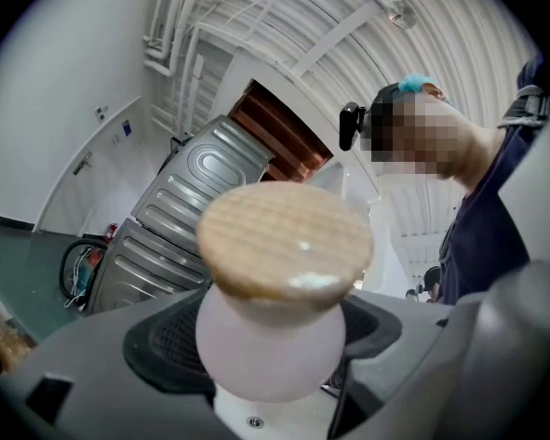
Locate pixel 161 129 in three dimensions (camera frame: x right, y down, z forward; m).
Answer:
(-1.986, -1.616, 1.808)

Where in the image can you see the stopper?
(283, 238)

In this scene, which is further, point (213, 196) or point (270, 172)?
point (270, 172)

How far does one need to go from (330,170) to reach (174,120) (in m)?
2.47

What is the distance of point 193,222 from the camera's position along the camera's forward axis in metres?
0.62

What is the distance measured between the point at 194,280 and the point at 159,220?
1.080 ft

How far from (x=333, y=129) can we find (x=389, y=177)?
1070 millimetres

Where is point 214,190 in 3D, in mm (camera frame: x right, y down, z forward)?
(-324, -161, 709)

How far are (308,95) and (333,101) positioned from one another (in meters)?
0.34

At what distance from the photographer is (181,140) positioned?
1.98 meters

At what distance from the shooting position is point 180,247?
57.3 cm

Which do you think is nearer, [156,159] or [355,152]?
[355,152]

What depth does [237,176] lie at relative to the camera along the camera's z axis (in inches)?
31.52

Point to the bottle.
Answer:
(270, 355)

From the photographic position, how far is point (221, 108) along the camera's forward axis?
135.4 centimetres

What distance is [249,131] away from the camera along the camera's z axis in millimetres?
1437

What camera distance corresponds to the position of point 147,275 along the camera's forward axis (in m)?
0.47

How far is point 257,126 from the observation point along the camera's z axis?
1.46 meters

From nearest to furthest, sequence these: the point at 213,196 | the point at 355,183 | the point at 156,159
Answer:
1. the point at 213,196
2. the point at 355,183
3. the point at 156,159
